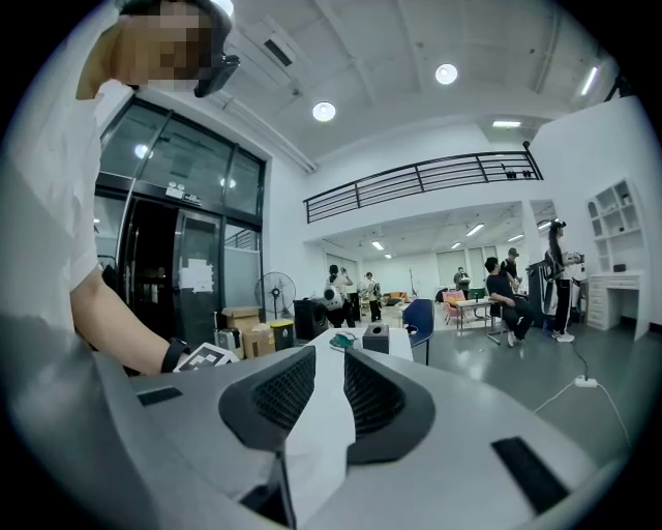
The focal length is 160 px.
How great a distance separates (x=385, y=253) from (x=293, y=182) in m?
4.549

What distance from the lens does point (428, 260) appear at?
6123mm

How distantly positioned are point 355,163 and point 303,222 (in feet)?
7.284

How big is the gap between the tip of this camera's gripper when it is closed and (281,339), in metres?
2.707

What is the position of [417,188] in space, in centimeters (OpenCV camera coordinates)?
(195.9, -185.4, 302.5)

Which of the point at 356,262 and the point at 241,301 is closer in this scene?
the point at 241,301

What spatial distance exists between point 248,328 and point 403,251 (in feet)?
21.314

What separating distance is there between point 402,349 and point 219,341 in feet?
7.690

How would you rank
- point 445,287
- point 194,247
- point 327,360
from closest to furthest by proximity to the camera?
point 327,360
point 194,247
point 445,287

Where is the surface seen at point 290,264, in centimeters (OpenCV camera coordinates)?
(-99.3, -15.4, 374.1)

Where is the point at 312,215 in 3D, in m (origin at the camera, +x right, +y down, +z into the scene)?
(-0.521, -1.605, 4.387)

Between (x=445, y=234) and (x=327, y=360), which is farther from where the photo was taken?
(x=445, y=234)

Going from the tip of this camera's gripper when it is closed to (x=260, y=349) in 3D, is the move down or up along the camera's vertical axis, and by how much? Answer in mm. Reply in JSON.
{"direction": "down", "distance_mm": 1140}

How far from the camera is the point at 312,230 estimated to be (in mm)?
4184

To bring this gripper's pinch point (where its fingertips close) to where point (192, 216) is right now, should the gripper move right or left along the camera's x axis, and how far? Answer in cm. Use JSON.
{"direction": "left", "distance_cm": 234.5}

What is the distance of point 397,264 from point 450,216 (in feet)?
12.264

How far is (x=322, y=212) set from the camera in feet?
13.856

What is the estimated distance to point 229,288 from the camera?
265.5 cm

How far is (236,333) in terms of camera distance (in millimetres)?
1898

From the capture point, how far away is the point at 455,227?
3682mm

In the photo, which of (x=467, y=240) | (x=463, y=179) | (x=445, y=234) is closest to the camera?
(x=463, y=179)

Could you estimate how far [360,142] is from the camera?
3645 mm

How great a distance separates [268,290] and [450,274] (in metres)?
7.432

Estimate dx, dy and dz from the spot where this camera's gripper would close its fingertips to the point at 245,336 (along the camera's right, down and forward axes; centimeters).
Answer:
(-124.2, 91.8, 192.0)

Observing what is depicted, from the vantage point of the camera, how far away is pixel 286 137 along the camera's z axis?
342.6 centimetres

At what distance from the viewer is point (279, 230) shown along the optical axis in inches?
139.01

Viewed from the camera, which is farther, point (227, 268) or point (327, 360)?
point (227, 268)
